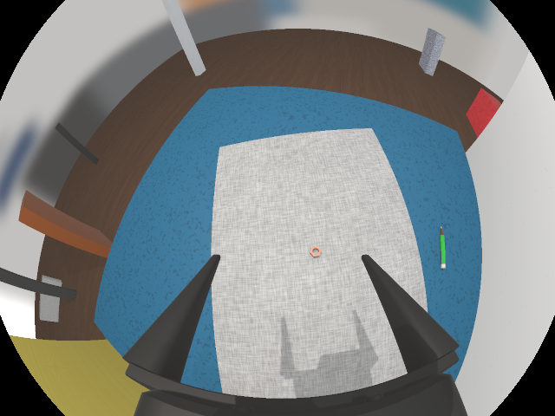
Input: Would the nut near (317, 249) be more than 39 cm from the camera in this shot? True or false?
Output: False.
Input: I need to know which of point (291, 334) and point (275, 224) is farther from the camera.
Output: point (275, 224)
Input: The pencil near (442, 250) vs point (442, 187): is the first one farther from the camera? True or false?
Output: False.
